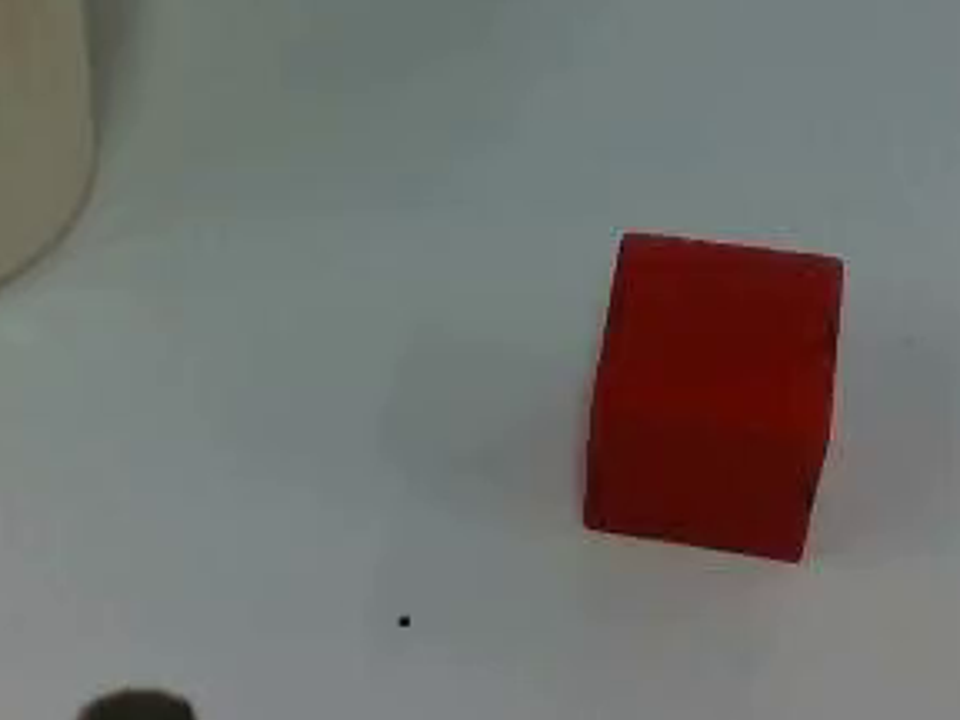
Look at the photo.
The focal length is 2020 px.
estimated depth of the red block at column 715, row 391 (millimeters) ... 417
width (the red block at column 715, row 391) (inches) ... 1.9
